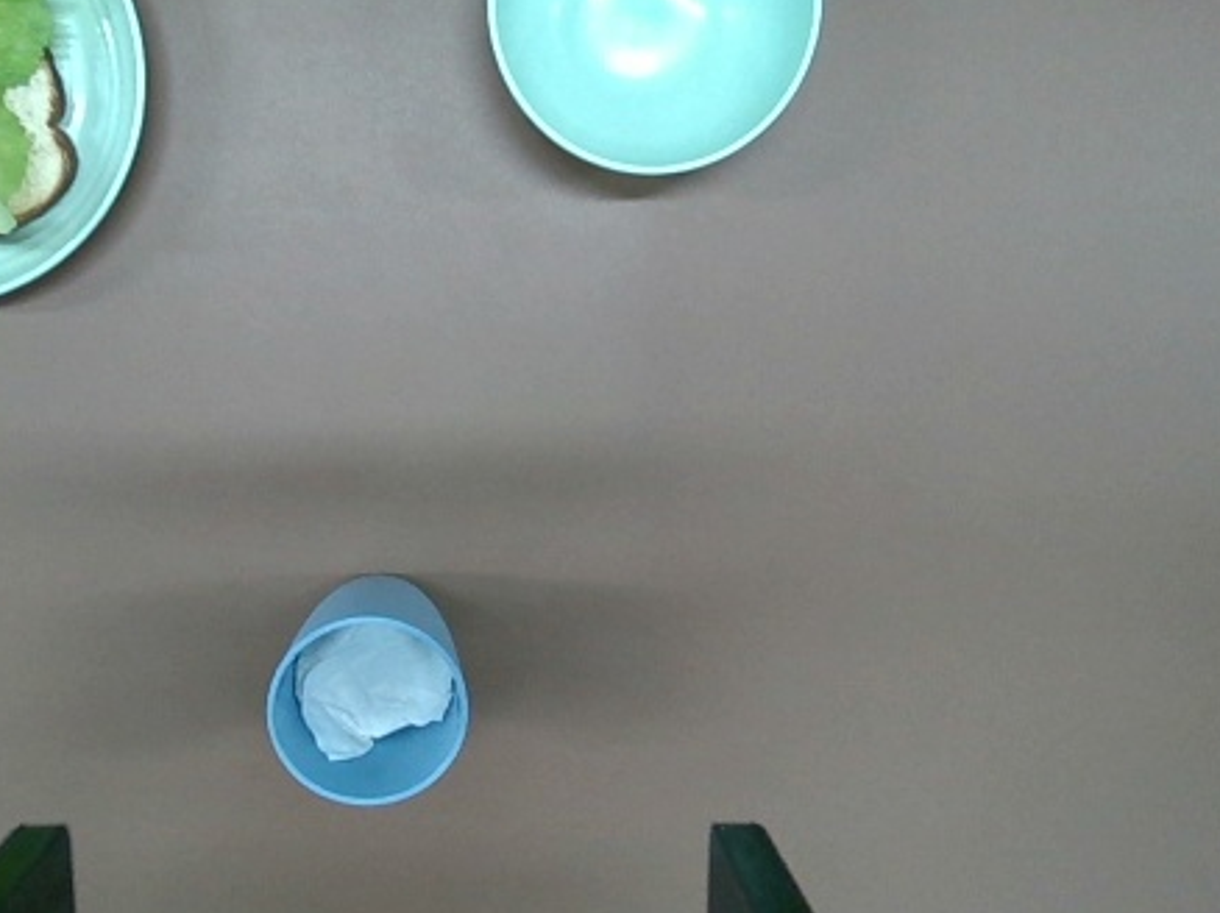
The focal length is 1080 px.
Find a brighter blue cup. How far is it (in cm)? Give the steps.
Position in the image: (408, 761)
Opposite edges: (271, 691), (466, 691)
Apparent span = 466 - 271 = 195 px
True span ≈ 8.2 cm
Distance from the camera = focal length * true span / apparent span = 1080 * 8.2 / 195 = 45.4 cm
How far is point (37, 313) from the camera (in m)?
0.495
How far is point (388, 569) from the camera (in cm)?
52.2
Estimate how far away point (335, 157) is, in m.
0.489
